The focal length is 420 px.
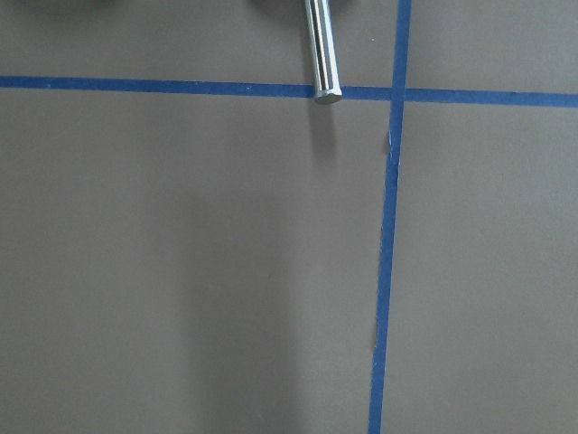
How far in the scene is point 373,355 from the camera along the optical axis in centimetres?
33.8

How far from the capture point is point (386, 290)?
1.096 ft

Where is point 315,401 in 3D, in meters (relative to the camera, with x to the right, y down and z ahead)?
(0.021, 0.153, 0.344)

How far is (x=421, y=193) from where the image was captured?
32.8 centimetres

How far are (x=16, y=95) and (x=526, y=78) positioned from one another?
1.353ft

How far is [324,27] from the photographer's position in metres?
0.277

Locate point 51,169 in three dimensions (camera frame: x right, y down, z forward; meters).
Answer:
(-0.202, -0.039, 0.353)

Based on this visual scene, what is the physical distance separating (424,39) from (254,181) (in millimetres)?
172

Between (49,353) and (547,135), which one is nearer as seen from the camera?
(547,135)

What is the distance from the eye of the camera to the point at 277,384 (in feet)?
1.134

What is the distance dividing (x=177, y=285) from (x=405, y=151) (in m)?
0.215

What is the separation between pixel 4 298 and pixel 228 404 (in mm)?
216

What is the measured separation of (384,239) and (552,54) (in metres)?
0.188

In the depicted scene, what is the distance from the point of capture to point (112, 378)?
0.358m

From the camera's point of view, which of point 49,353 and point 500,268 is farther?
point 49,353

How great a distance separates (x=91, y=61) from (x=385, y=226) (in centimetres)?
27.6

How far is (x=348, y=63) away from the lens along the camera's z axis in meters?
0.327

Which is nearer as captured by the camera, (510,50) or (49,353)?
(510,50)

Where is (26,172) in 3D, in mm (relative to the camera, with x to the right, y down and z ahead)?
(-225, -37, 355)

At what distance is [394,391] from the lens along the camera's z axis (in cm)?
33.8

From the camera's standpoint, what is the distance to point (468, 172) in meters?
0.324
